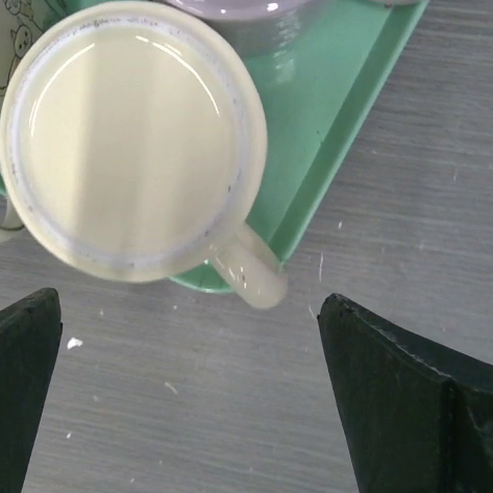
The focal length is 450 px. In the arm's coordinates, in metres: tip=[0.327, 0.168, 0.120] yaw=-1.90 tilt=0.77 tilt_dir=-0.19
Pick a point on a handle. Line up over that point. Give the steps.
Handle: at (244, 261)
Spot straight below the gripper: (216, 258)
Gap right in the picture ≈ 0.017 m
Gap up in the picture ≈ 0.010 m
Picture right, in the arm's axes = (cos(yaw), sin(yaw)) = (cos(-1.90), sin(-1.90)) = (-0.323, -0.946)
Picture up, in the arm's axes = (-sin(yaw), cos(yaw)) = (0.946, -0.323)
Move = gap right × picture right + gap up × picture up = 0.017 × (-0.323, -0.946) + 0.010 × (0.946, -0.323) = (0.004, -0.019) m
New position = tip + move = (0.327, 0.168) + (0.004, -0.019) = (0.331, 0.149) m
Length of the move = √(0.004² + (-0.019)²) = 0.019 m
Lined up to begin with (within 0.02 m)? 0.019 < 0.02, so yes
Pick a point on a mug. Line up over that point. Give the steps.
Mug: at (133, 130)
Spot straight below the gripper: (216, 258)
Gap right in the picture ≈ -0.022 m
Gap up in the picture ≈ 0.058 m
Picture right, in the arm's axes = (cos(yaw), sin(yaw)) = (cos(-1.90), sin(-1.90)) = (-0.323, -0.946)
Picture up, in the arm's axes = (-sin(yaw), cos(yaw)) = (0.946, -0.323)
Move = gap right × picture right + gap up × picture up = -0.022 × (-0.323, -0.946) + 0.058 × (0.946, -0.323) = (0.062, 0.002) m
New position = tip + move = (0.327, 0.168) + (0.062, 0.002) = (0.389, 0.170) m
Length of the move = √(0.062² + 0.002²) = 0.062 m
Lined up to begin with (within 0.02 m)? 0.062 ≥ 0.02, so no
